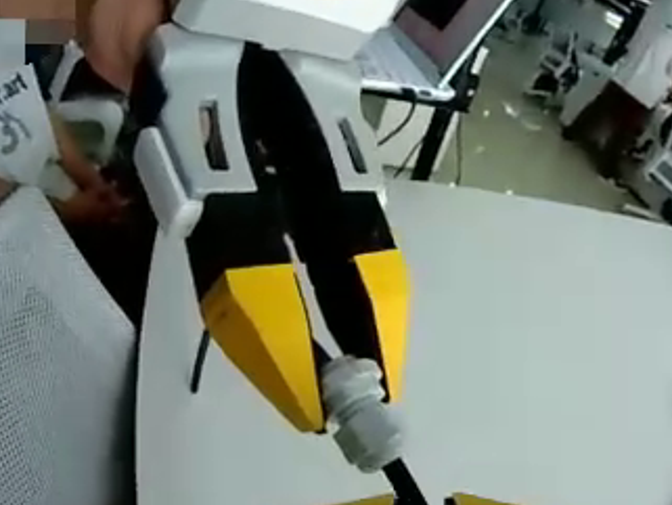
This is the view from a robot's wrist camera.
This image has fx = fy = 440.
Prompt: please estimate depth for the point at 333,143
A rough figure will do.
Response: around 150 millimeters

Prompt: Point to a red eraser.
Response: red eraser not found

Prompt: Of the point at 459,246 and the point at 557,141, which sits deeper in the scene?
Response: the point at 557,141

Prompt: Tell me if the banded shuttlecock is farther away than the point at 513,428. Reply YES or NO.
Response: not in this picture

